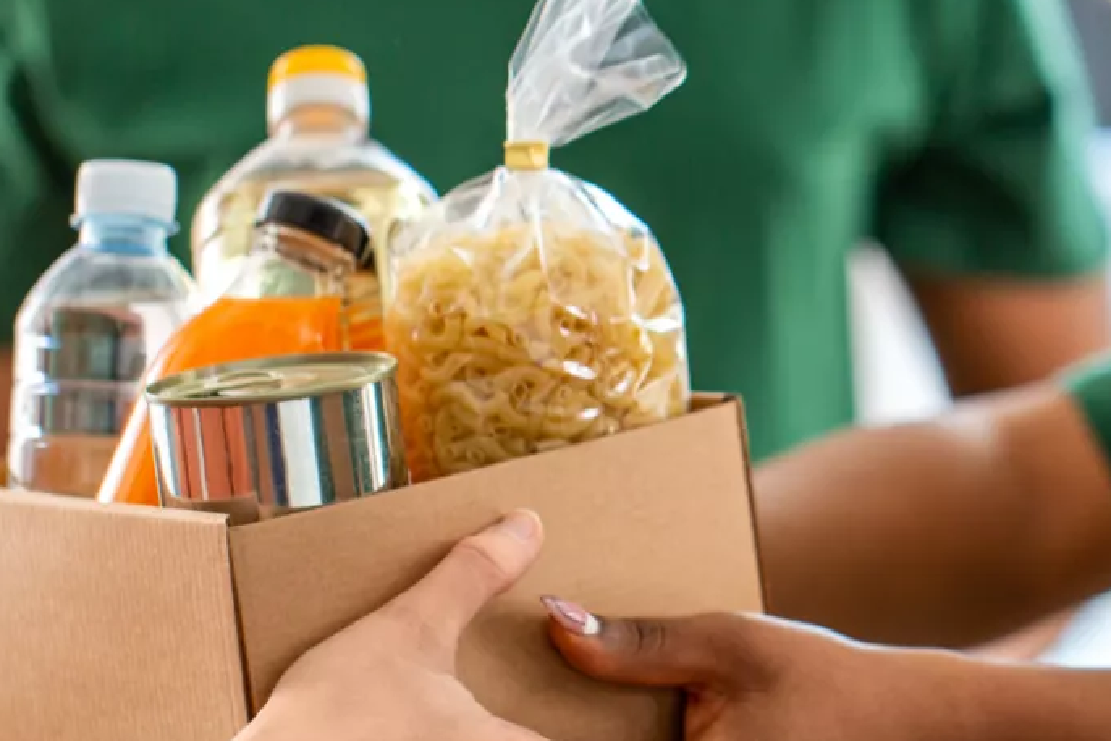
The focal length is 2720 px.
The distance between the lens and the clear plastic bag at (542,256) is 811 mm.
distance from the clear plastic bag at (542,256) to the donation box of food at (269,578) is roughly 137 mm
